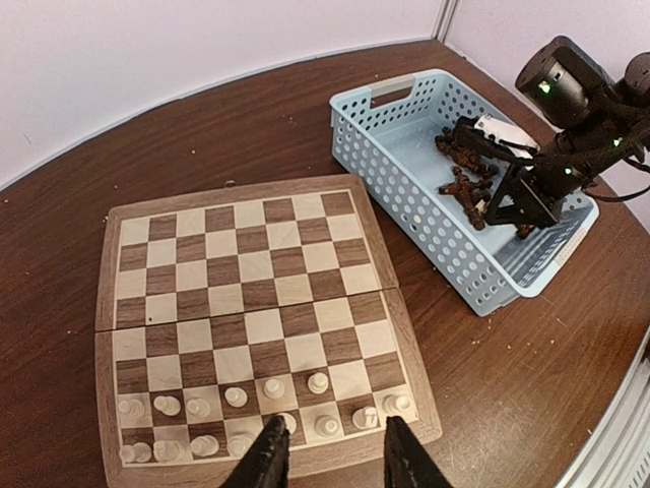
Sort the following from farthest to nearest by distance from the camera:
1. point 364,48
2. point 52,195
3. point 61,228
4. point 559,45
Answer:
1. point 364,48
2. point 52,195
3. point 61,228
4. point 559,45

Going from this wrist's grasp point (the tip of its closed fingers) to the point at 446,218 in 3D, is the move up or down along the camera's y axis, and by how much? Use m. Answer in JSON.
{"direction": "up", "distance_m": 0.086}

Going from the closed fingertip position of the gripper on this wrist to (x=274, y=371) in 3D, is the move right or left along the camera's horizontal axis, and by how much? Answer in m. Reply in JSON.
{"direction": "left", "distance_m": 0.050}

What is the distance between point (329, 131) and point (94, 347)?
0.384m

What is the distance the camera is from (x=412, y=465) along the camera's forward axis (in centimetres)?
6.6

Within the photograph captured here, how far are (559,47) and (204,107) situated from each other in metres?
0.459

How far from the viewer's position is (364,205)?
35.9 centimetres

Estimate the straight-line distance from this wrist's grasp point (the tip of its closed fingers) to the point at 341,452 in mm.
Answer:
178

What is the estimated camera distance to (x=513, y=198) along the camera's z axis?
12.77 inches

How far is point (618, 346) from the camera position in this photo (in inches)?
13.12

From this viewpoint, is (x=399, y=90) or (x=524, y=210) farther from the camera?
(x=399, y=90)

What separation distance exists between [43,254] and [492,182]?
1.917 ft

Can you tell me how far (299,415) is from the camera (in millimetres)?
250

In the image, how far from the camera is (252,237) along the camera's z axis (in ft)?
1.065

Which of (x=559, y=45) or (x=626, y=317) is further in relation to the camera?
(x=626, y=317)

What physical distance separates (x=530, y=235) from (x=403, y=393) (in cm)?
27.6

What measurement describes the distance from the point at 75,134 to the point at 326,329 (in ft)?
1.587

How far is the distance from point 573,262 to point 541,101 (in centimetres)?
25.7

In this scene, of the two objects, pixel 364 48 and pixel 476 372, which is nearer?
pixel 476 372

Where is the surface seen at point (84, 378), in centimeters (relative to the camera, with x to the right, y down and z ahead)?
(-24.1, 12.0, 25.5)

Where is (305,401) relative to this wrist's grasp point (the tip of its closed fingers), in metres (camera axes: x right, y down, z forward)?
(-0.024, 0.064, 0.163)

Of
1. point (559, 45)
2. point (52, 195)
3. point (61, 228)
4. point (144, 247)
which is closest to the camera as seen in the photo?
point (559, 45)

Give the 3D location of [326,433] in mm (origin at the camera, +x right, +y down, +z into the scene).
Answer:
(-6, 141, 244)

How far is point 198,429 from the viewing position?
9.16 inches

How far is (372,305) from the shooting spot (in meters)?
0.303

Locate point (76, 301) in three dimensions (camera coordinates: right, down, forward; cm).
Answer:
(-27.4, 5.0, 29.1)

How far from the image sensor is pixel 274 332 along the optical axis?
28.1 cm
